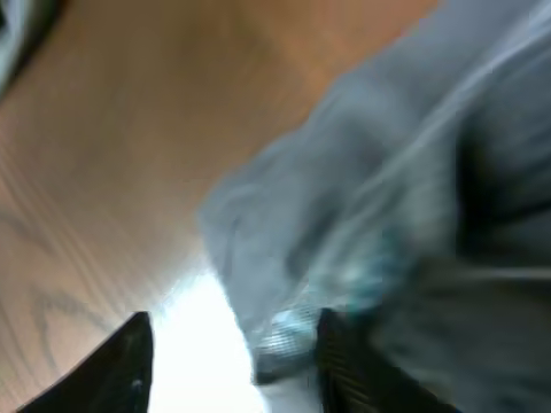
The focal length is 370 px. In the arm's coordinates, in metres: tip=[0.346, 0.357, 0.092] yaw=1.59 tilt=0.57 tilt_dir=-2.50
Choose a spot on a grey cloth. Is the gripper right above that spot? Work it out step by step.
Grey cloth: at (443, 150)
Where the gripper would land: (301, 279)
Error right in the picture ≈ 0.063 m
Error up in the picture ≈ 0.061 m
Picture right, in the arm's axes = (cos(yaw), sin(yaw)) = (cos(1.59), sin(1.59)) = (-0.019, 1.000)
Picture up, in the arm's axes = (-sin(yaw), cos(yaw)) = (-1.000, -0.019)
Move = error right × picture right + error up × picture up = 0.063 × (-0.019, 1.000) + 0.061 × (-1.000, -0.019) = (-0.062, 0.062) m
New position = tip + move = (0.346, 0.357) + (-0.062, 0.062) = (0.284, 0.419) m
Distance to move = √((-0.062)² + 0.062²) = 0.088 m
Lined up (within 0.02 m)? 0.088 ≥ 0.02, so no
